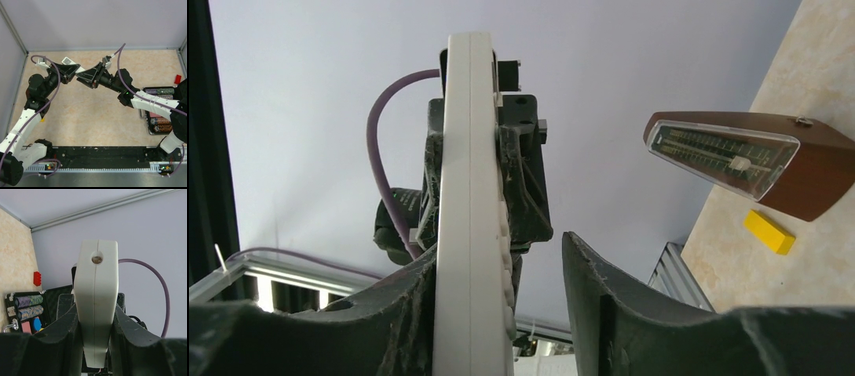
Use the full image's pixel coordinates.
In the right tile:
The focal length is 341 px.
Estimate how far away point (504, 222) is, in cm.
11.1
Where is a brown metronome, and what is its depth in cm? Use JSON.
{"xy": [739, 160], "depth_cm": 36.5}
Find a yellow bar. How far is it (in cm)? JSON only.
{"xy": [768, 231], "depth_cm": 42.3}
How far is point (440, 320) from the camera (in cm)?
9.4
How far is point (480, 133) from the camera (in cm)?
12.3
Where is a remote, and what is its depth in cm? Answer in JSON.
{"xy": [470, 196], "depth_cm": 11.1}
